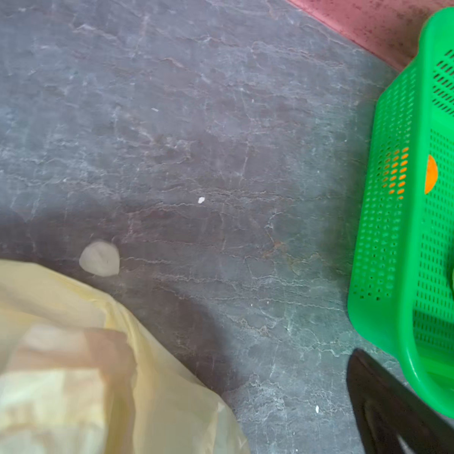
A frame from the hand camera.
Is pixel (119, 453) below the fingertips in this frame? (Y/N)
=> Y
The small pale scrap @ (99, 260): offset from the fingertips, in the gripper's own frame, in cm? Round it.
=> left 10 cm / down 4 cm / forward 12 cm
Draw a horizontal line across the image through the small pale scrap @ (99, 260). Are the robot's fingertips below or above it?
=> below
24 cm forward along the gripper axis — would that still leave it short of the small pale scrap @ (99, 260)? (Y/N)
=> N
